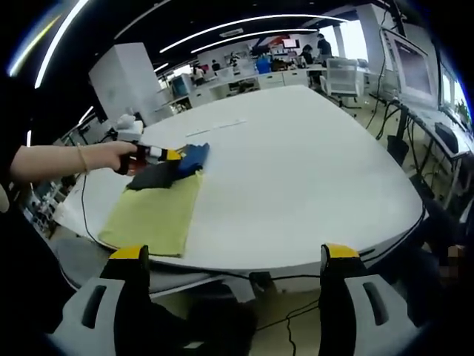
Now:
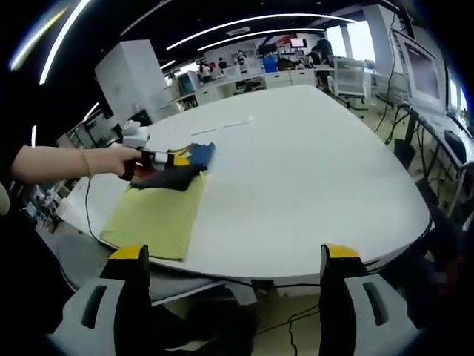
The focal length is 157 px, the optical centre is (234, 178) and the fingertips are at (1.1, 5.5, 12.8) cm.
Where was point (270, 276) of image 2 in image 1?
[267, 267]
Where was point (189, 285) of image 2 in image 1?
[187, 279]
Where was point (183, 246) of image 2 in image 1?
[181, 243]
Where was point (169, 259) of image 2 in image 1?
[168, 256]
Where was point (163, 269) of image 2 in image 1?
[162, 266]
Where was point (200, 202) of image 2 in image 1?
[196, 201]
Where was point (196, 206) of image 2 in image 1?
[193, 204]
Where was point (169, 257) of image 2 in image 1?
[167, 254]
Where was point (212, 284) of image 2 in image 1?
[211, 279]
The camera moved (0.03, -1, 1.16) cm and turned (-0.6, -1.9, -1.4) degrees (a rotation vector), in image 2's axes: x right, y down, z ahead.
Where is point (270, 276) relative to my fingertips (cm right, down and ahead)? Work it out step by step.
Match in image 1: (267, 267)
Lens distortion: too large to triangulate
Depth ≈ 19.5 cm
Right of the camera ≈ 5.4 cm
Down from the camera ≈ 14.4 cm
From the fingertips = (right, down, depth) - fingertips = (5.4, 14.4, 19.5) - (1.1, 5.5, 12.8) = (4.3, 8.9, 6.7) cm
Would the fingertips close on that exact spot? no
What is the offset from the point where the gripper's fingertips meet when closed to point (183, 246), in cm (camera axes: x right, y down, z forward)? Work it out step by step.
Match in image 1: (181, 243)
Lens distortion: small
Without the rotation = (181, 243) rotated by (0.6, 1.9, 1.4) degrees = (185, 239)
Shift in y = 239 - 246 = -7 px, too small to triangulate
Depth ≈ 27.6 cm
Right of the camera ≈ -9.9 cm
Down from the camera ≈ 13.4 cm
From the fingertips = (right, down, depth) - fingertips = (-9.9, 13.4, 27.6) - (1.1, 5.5, 12.8) = (-11.0, 7.9, 14.8) cm
Would the fingertips close on that exact spot? no
